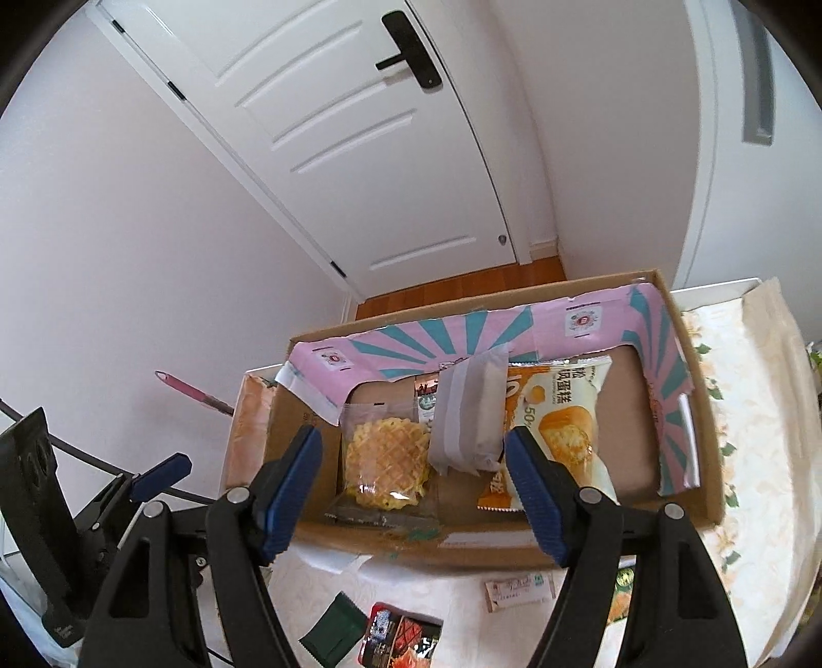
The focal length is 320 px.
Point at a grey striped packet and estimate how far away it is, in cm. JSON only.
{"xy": [467, 415], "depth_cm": 22.1}
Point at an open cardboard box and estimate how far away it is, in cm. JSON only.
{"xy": [463, 549], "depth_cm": 14.8}
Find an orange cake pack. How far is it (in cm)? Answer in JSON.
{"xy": [560, 431], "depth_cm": 19.1}
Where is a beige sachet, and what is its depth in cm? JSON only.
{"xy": [519, 590], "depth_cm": 18.1}
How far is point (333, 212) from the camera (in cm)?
107.6
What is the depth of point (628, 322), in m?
0.205
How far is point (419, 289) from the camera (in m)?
1.447
